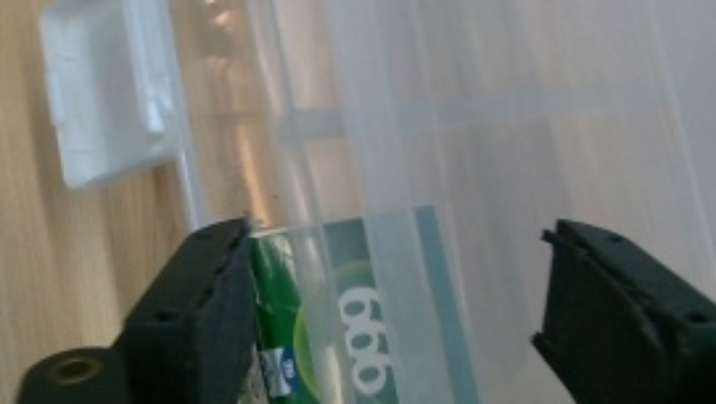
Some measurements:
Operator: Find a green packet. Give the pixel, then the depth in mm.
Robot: (x=302, y=355), 186 mm
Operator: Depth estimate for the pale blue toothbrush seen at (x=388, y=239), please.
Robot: No pale blue toothbrush in view.
